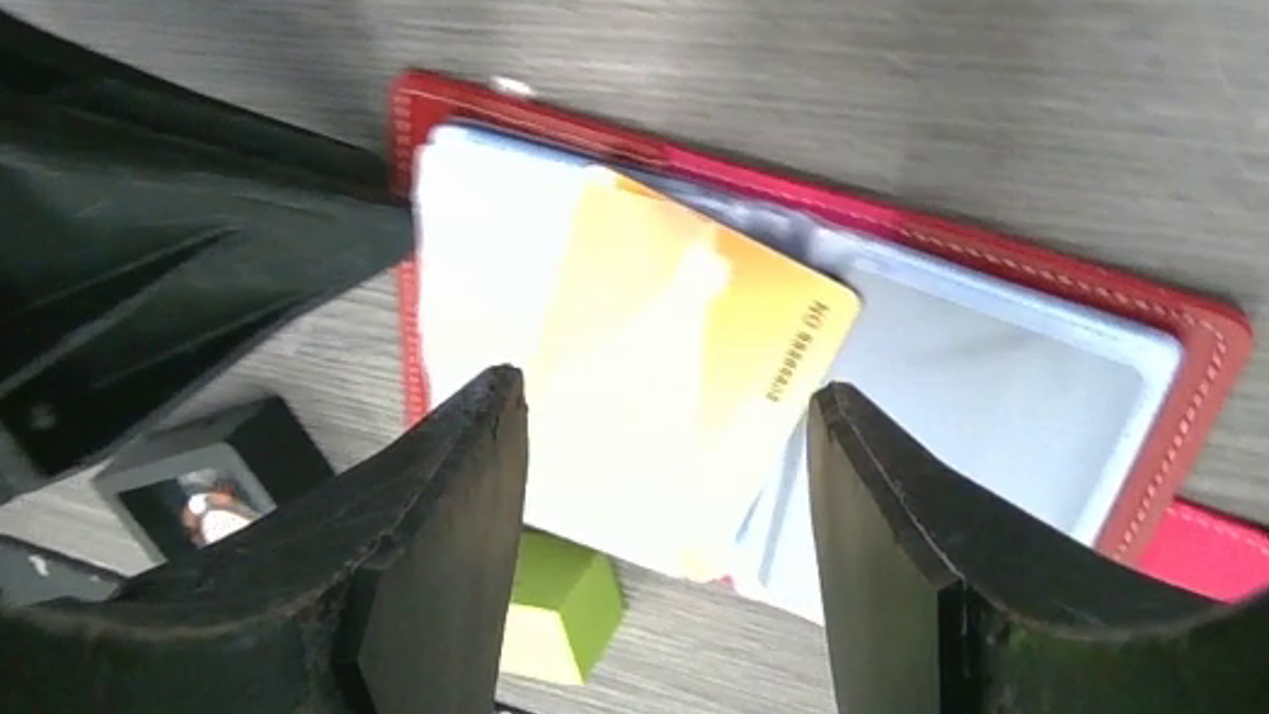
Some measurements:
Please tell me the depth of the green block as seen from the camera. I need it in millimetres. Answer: ~236 millimetres
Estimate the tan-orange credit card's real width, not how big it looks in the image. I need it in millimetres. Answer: ~53 millimetres
